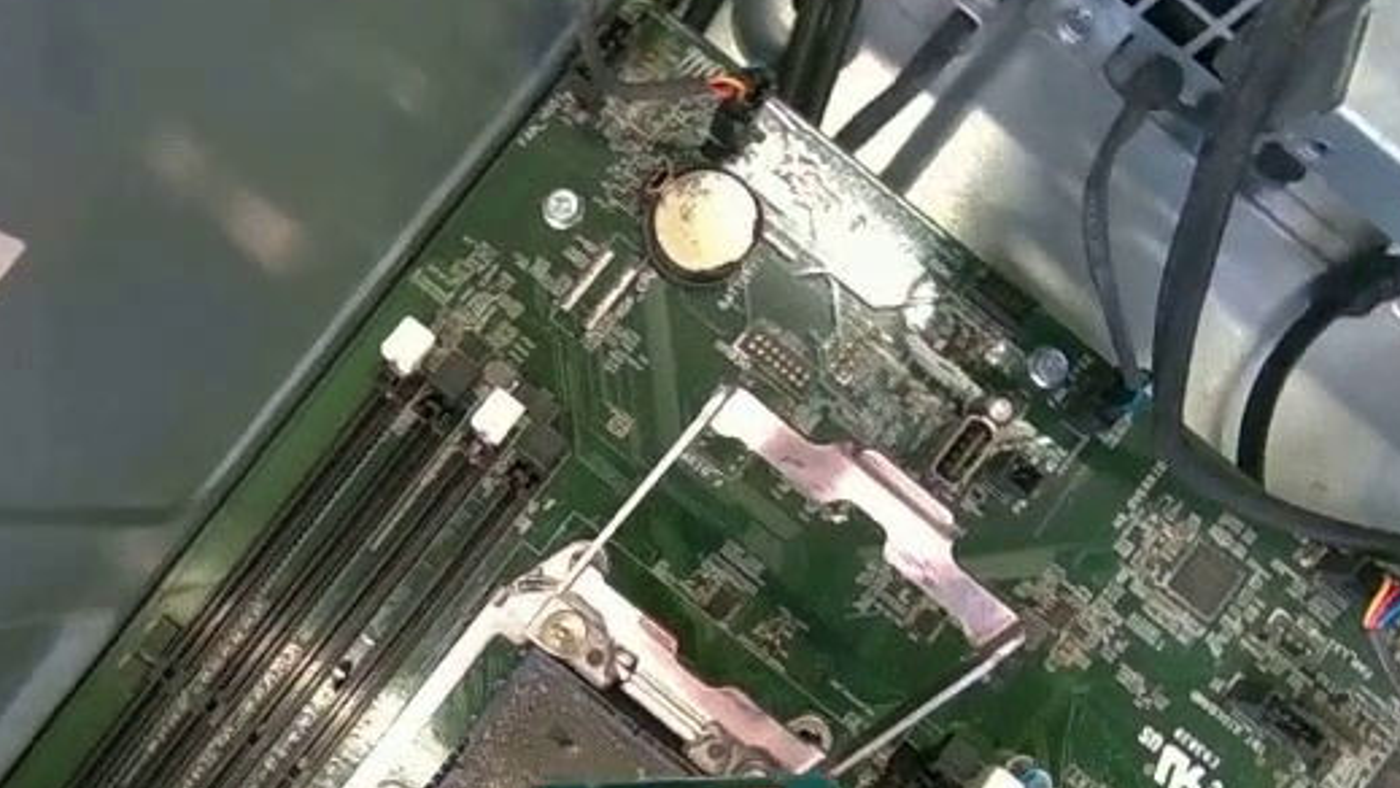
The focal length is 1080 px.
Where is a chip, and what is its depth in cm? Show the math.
Pixel: (1209, 578)
Opposite edges: (1185, 603), (1231, 557)
Apparent size = √((1231 − 1185)² + (603 − 557)²) = 65 px
True size ≈ 1.3 cm
Depth = focal length × true size / apparent size = 1080 × 1.3 / 65 = 21.6 cm
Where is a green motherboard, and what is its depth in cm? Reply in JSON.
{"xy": [1190, 708], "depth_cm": 21.4}
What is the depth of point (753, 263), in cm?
21.1
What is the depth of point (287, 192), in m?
0.15
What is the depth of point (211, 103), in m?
0.12
